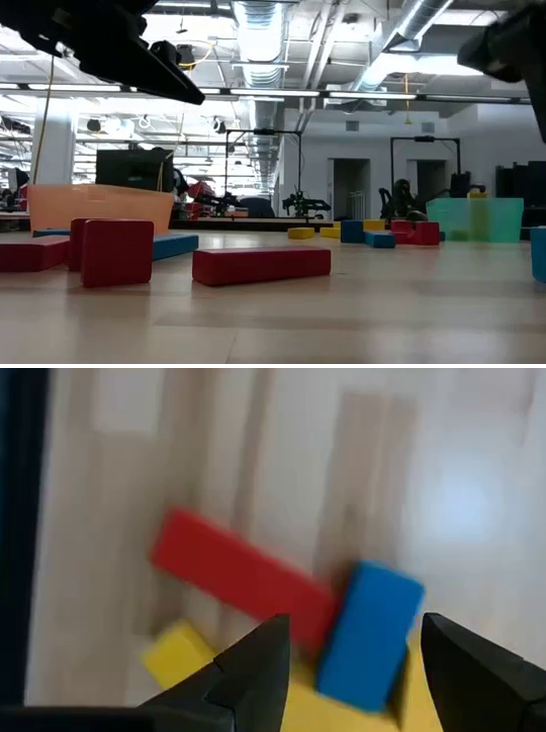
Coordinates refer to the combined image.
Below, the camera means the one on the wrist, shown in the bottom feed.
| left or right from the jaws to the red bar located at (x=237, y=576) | Left |
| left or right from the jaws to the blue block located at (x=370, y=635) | Right |
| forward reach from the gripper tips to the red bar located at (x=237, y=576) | 63 millimeters |
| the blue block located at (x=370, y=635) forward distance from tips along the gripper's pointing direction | 40 millimeters |
